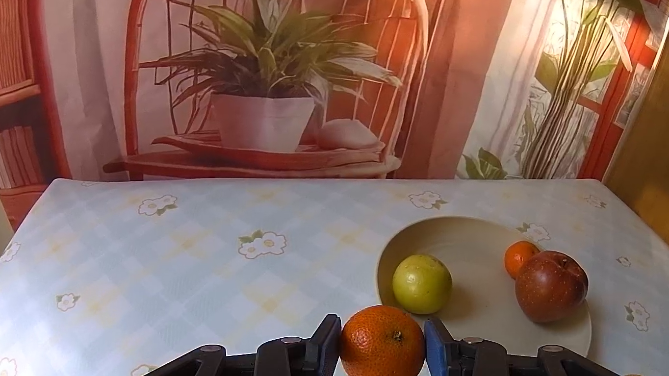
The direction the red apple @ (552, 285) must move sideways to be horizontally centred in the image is left.
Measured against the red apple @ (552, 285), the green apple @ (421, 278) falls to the left in the image.
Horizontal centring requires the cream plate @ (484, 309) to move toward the left.
